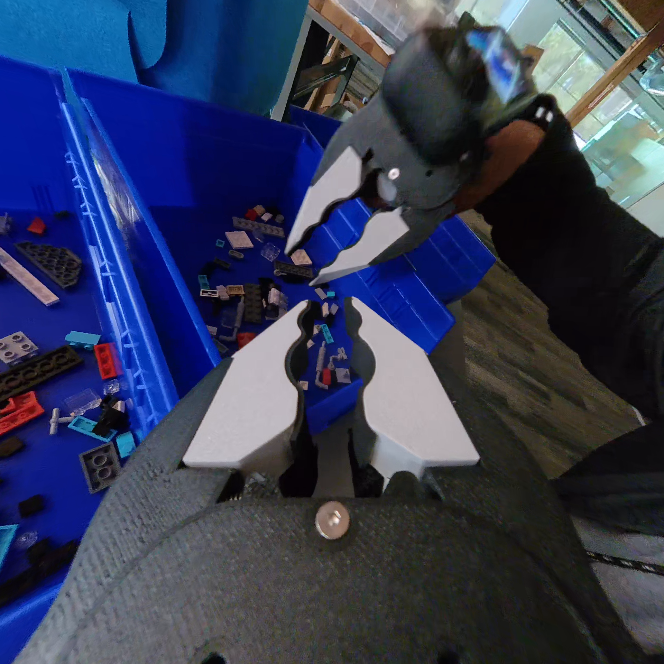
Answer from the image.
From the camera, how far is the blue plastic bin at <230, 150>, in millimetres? 290 mm
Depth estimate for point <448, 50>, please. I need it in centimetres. 9.3 cm
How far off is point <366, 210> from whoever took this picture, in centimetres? 29.0 cm
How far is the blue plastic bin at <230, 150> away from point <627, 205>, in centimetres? 577.3 cm
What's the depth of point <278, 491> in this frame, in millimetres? 62 mm
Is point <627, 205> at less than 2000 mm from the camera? no
